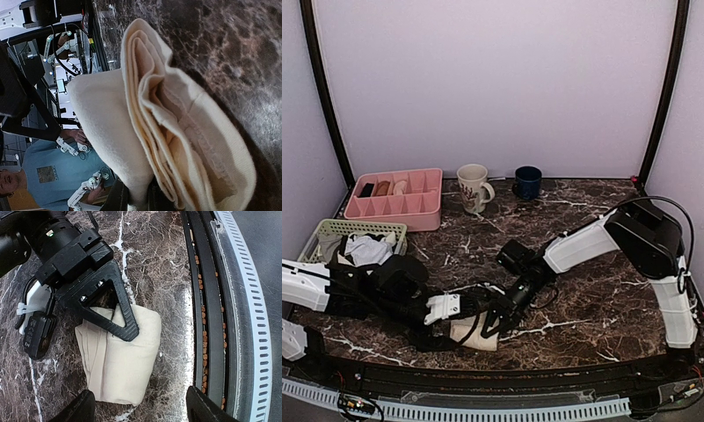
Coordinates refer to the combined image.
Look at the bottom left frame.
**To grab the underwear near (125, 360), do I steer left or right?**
left

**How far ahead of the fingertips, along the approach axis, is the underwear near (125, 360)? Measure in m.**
around 0.050 m

